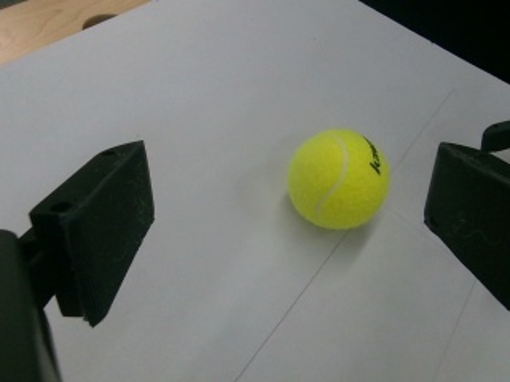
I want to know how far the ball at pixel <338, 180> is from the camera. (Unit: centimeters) ~20.3 centimeters
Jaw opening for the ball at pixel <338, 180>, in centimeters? ~6.2 centimeters
